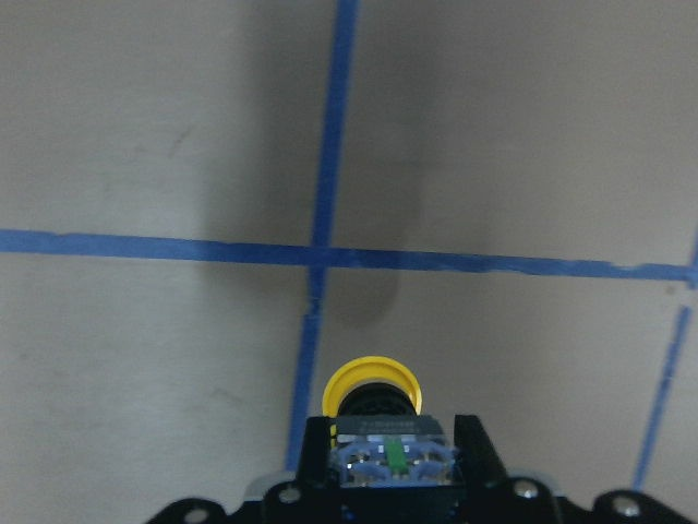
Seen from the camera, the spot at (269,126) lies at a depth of 240 millimetres.
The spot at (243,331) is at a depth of 259 millimetres.
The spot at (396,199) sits 263 millimetres from the camera.
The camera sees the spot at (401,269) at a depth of 272 millimetres.
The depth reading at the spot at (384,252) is 267 millimetres.
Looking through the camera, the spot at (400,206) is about 264 millimetres away.
